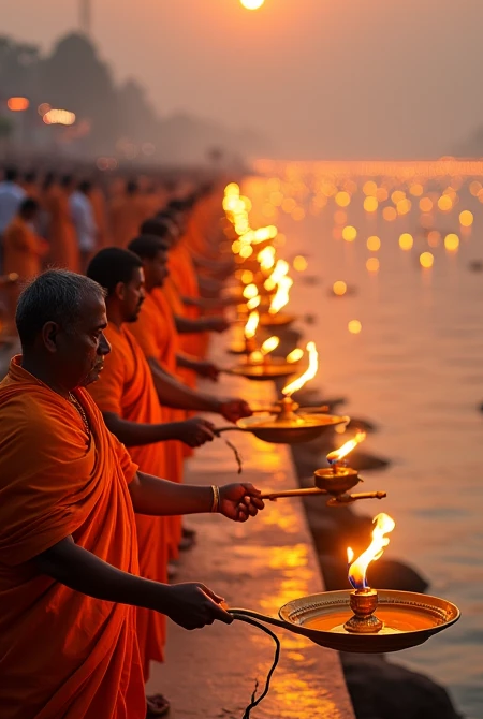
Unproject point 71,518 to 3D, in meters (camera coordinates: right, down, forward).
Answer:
(-0.34, 0.32, 3.13)

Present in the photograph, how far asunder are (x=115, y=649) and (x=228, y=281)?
15.0 m

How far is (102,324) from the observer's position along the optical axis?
129 inches

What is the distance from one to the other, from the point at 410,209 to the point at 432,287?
1878 inches

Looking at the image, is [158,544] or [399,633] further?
[158,544]

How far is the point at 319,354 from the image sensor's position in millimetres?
20176

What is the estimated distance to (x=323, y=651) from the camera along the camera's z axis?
559 cm

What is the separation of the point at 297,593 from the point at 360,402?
1083 centimetres

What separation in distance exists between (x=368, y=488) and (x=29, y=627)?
9.23m

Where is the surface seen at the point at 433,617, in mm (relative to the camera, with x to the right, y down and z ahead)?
(379, 510, 3091)

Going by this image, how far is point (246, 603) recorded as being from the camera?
241 inches

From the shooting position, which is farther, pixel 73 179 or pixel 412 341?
pixel 412 341

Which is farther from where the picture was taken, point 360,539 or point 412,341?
point 412,341

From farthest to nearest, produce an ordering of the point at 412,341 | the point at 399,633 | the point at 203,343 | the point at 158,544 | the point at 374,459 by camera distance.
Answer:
1. the point at 412,341
2. the point at 374,459
3. the point at 203,343
4. the point at 158,544
5. the point at 399,633

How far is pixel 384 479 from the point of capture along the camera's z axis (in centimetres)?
1287

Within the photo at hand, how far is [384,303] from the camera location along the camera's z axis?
29.2m

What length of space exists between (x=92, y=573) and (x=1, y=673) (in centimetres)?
30

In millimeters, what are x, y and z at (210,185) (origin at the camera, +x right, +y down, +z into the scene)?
(-635, -3610, 32459)

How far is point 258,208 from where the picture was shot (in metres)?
75.8

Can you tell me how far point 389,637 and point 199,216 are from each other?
1752cm

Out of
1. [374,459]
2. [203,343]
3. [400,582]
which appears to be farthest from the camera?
[374,459]

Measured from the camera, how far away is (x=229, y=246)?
15836mm

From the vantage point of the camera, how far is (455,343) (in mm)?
22809
